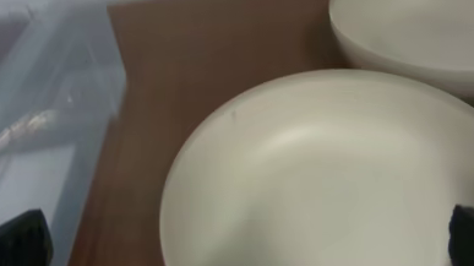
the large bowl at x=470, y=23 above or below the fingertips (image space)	above
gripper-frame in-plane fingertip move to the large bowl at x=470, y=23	right: 23 centimetres, then down: 4 centimetres
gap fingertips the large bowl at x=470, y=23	40 centimetres
